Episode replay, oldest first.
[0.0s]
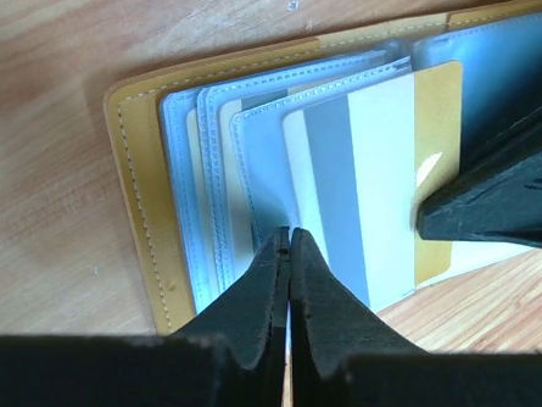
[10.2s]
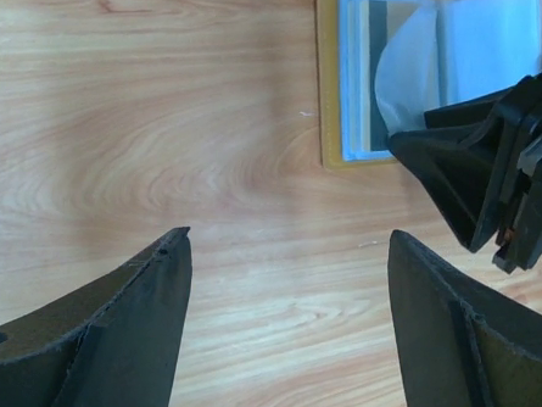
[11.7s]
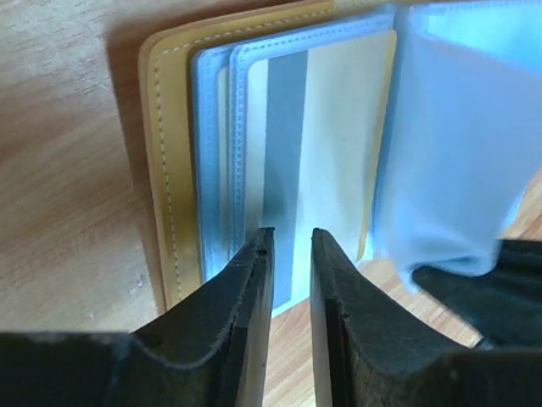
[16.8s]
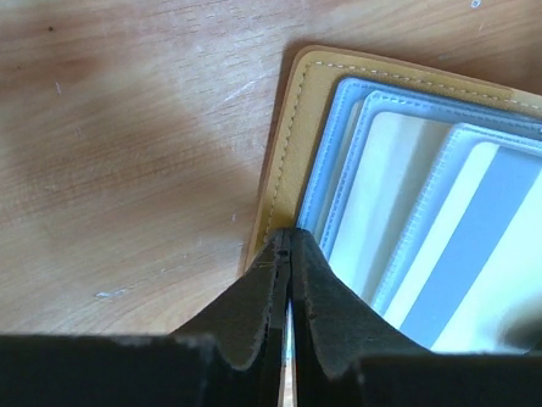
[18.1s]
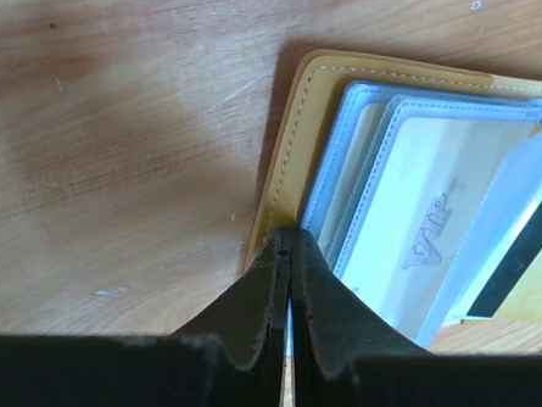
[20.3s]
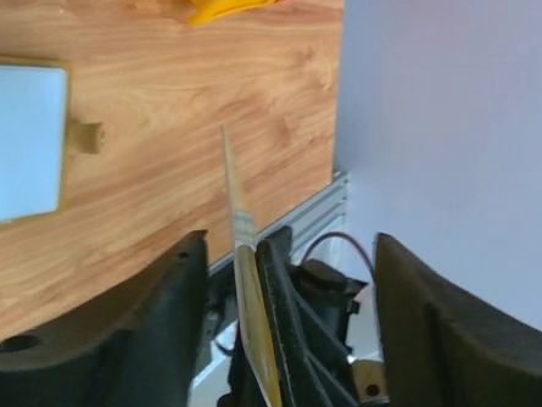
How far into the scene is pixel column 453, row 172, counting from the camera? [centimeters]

About 78.6 centimetres from the camera.

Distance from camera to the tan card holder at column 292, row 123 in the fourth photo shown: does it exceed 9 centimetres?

yes

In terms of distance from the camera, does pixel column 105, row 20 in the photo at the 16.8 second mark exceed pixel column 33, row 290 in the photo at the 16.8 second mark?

no

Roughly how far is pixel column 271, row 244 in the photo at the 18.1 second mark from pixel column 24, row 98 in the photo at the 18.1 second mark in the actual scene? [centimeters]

approx 6.2 centimetres

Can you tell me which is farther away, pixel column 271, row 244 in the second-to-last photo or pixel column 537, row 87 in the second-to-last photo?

The farther one is pixel column 537, row 87 in the second-to-last photo.

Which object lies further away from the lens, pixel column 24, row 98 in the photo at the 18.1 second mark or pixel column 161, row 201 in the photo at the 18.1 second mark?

pixel column 161, row 201 in the photo at the 18.1 second mark

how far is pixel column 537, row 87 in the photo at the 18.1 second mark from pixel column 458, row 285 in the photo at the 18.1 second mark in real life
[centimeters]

Best guess: 7.2 centimetres.

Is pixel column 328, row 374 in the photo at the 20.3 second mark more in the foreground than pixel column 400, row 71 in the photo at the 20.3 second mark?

yes

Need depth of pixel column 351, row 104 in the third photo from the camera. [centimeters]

I'd estimate 14.5 centimetres.

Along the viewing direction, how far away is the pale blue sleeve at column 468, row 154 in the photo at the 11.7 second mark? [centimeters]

Roughly 14.4 centimetres from the viewpoint.

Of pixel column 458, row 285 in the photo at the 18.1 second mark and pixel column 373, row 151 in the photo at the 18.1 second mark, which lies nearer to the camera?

Pixel column 373, row 151 in the photo at the 18.1 second mark is nearer the lens.

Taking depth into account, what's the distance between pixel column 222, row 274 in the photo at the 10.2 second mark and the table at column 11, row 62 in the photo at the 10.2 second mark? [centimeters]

I get 14.6 centimetres.

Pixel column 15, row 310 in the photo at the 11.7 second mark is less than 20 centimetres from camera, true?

yes

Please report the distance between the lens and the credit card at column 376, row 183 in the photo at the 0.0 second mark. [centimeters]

That's 15.5 centimetres.

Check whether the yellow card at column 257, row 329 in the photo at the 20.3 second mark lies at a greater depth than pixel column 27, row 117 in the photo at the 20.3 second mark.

no

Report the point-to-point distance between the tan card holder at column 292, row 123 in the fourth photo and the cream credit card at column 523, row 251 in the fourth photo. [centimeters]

About 6.9 centimetres, straight-line.

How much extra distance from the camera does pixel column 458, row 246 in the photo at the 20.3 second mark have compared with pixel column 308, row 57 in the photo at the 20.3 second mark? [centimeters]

I'd say 15.5 centimetres.

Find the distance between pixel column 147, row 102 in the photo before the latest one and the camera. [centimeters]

Roughly 12.0 centimetres.

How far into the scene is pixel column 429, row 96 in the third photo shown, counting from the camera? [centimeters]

14.5 centimetres, roughly.

